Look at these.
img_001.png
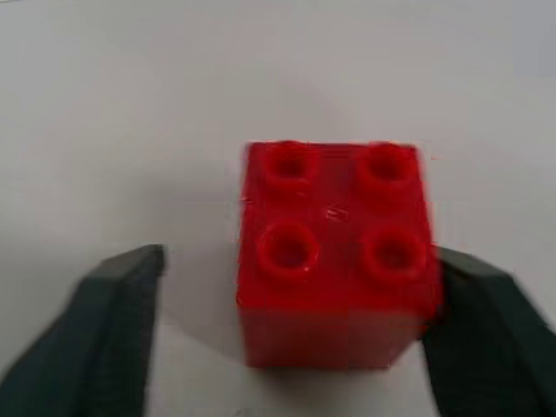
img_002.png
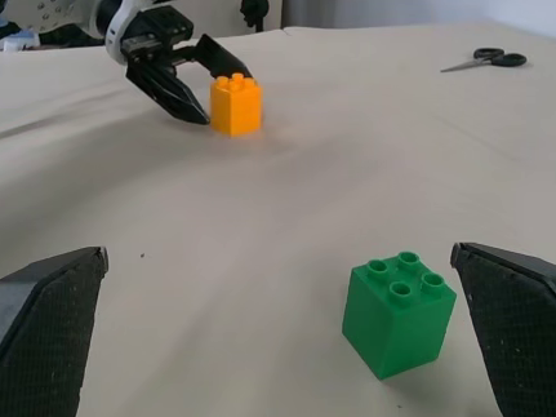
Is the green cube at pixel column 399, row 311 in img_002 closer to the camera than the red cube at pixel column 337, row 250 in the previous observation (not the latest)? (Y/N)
N
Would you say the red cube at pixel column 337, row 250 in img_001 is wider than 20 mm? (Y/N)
Y
